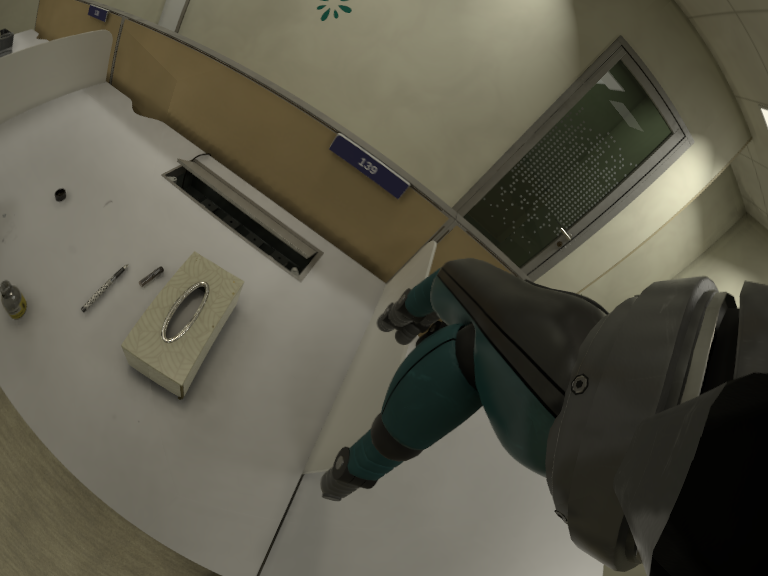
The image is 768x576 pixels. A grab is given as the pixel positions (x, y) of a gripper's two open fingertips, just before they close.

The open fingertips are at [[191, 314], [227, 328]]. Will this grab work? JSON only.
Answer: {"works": true}

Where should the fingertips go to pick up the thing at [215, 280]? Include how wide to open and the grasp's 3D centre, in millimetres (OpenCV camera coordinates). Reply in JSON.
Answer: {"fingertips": [[186, 321], [218, 340]], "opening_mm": 59, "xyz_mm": [-271, 64, 399]}

